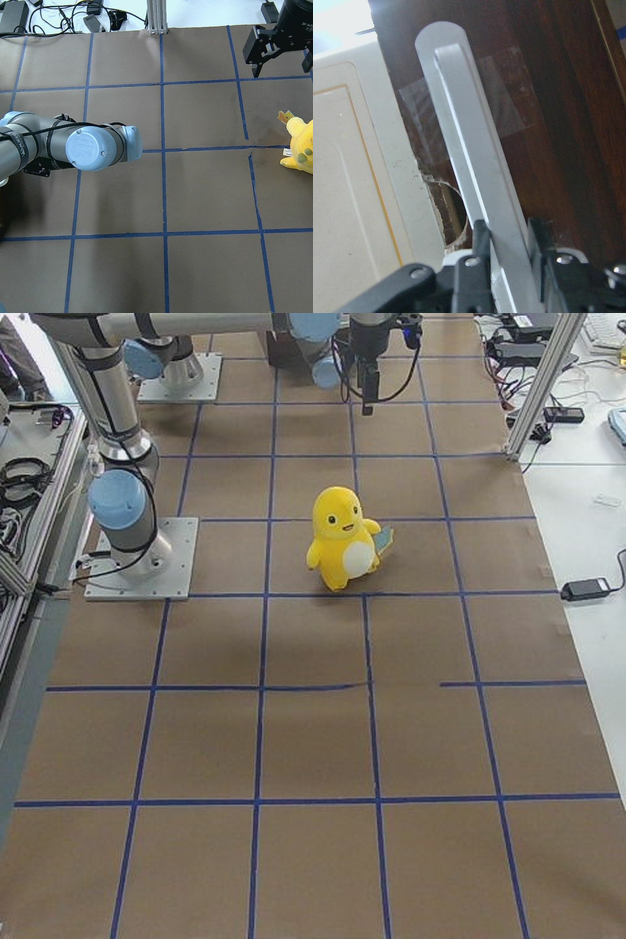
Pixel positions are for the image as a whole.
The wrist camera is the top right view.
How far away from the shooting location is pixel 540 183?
26.5 centimetres

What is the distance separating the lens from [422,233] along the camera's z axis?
26.5 centimetres

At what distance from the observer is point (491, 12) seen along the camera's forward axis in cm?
27.3

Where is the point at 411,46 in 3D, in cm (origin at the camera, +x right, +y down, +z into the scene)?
(-5.0, -9.6, 27.0)

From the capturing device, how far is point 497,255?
145mm

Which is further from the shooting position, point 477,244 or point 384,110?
point 384,110

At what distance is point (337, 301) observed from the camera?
0.263 meters

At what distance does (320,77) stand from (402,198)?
0.418ft

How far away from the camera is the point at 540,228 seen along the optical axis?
13.8cm

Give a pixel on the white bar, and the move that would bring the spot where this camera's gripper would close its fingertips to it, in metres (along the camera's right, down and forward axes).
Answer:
(470, 143), offset (-0.021, -0.044, -0.013)

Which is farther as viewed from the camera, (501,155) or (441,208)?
(441,208)

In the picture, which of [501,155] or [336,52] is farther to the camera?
[336,52]

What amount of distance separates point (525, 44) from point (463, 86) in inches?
5.98

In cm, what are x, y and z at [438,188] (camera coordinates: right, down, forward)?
(-2.6, 2.7, 26.2)

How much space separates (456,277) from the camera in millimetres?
100

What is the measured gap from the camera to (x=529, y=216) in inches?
10.35

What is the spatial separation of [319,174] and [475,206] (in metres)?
0.169

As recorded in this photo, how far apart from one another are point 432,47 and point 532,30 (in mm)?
146
